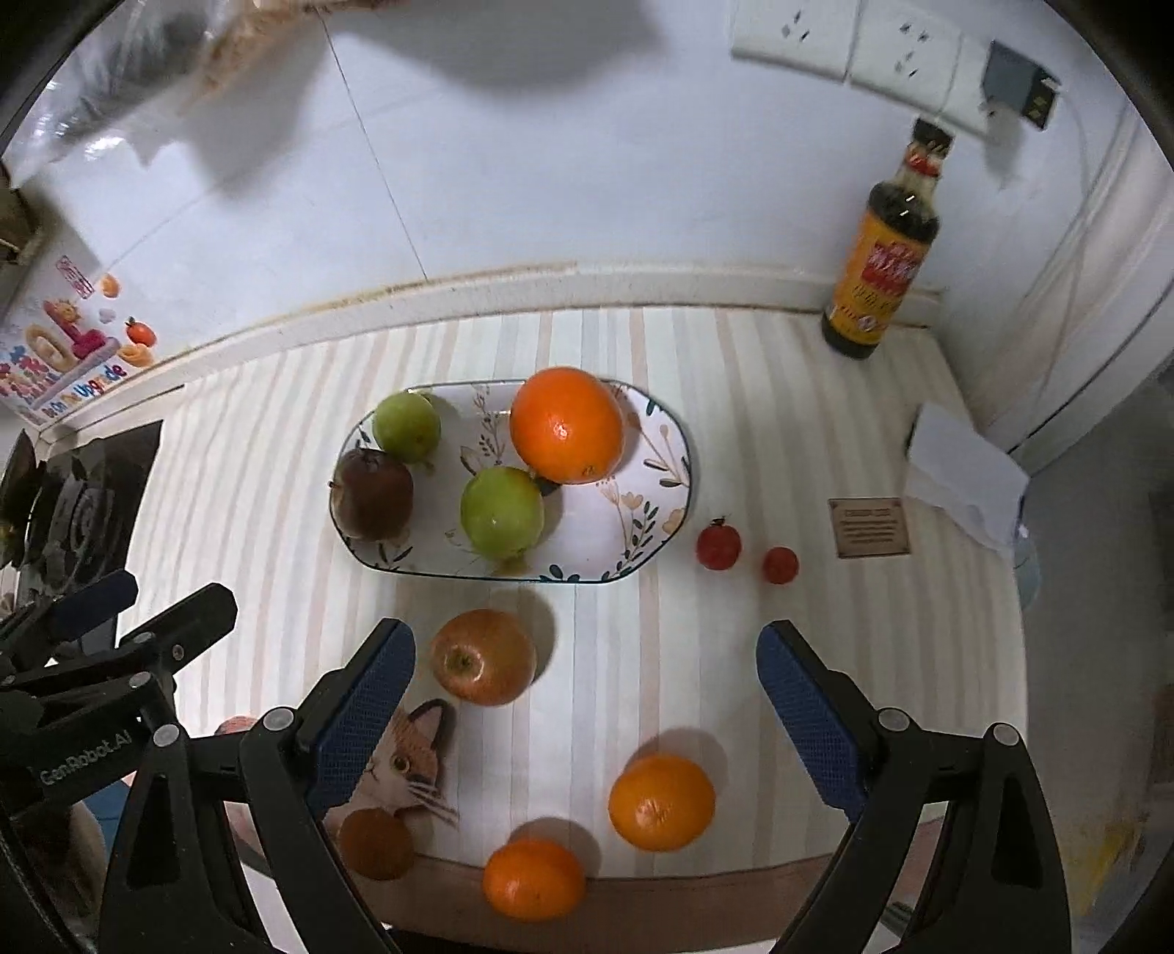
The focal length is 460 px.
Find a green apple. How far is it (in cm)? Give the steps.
Position in the image: (503, 513)
Edge pixels: (502, 465), (502, 563)
Size in the image = 563 - 465 = 98 px
Actual size ≈ 6.1 cm
Depth = focal length * actual size / size in the image = 460 * 6.1 / 98 = 28.6 cm
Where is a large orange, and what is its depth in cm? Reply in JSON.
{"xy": [567, 426], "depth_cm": 27.2}
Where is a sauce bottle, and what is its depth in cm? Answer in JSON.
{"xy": [885, 265], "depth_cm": 26.3}
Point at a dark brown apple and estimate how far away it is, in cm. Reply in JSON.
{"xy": [373, 494], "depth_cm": 27.9}
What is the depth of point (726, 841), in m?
0.229
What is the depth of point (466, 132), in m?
0.240
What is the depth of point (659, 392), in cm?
36.3
